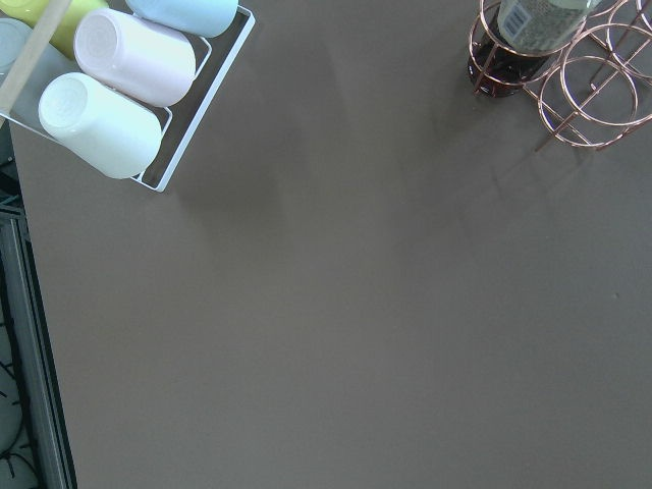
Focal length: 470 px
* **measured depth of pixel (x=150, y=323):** 53.1 centimeters
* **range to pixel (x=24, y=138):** 57.1 centimeters
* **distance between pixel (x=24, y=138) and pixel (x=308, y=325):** 41.2 centimeters
